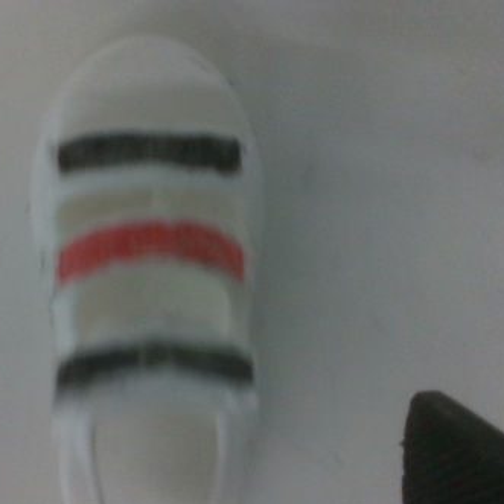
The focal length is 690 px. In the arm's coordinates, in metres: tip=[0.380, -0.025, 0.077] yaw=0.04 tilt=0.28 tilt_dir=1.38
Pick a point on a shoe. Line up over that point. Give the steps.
Shoe: pixel (146, 274)
Going straight down, the gripper lands at: (186, 396)
Error right in the picture ~ -0.007 m
Error up in the picture ~ 0.026 m
Picture right, in the arm's axes = (cos(yaw), sin(yaw)) = (cos(0.04), sin(0.04)) = (0.999, 0.040)
Picture up, in the arm's axes = (-sin(yaw), cos(yaw)) = (-0.040, 0.999)
Move = error right * picture right + error up * picture up = -0.007 * (0.999, 0.040) + 0.026 * (-0.040, 0.999) = (-0.008, 0.026) m
Goal = tip + move = (0.380, -0.025) + (-0.008, 0.026) = (0.372, 0.001) m
Distance to move = sqrt((-0.008)**2 + 0.026**2) = 0.027 m
Lined up to begin with (within 0.02 m)? 0.027 >= 0.02, so no
